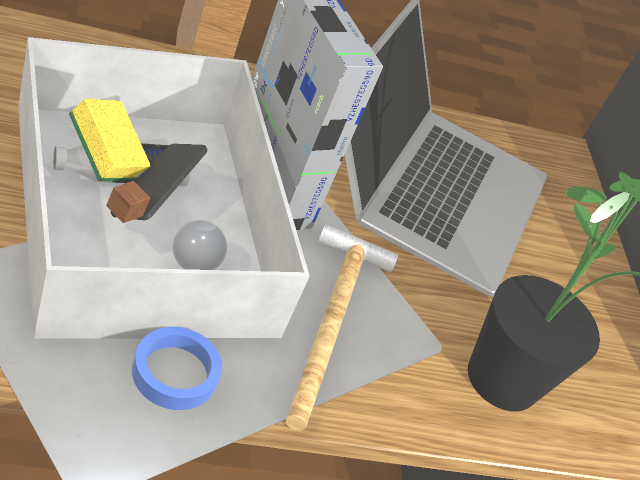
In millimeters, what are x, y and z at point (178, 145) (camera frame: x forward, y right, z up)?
(1349, -187, 125)

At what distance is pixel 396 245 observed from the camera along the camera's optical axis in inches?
57.63

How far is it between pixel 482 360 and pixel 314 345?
21.4 cm

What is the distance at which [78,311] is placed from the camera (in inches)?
45.14

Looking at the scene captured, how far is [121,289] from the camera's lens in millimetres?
1135

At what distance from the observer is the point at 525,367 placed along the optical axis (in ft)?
4.035

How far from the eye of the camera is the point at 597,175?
5.720 ft

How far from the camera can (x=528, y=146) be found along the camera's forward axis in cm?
173.9

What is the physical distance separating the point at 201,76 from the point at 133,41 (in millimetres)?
214

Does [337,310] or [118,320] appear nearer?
[118,320]

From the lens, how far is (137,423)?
1.130 metres

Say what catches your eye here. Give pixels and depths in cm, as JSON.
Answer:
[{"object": "laptop", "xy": [434, 172], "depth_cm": 158.7}, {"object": "box", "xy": [312, 96], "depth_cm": 128.5}]

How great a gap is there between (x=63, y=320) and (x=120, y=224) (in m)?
0.204

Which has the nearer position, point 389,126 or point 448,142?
point 389,126

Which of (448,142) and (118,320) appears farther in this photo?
(448,142)

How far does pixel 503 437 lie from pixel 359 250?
313 millimetres

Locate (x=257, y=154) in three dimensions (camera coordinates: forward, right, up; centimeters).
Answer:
(137.2, -8.4, 11.5)

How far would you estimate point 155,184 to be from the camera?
129.3 cm
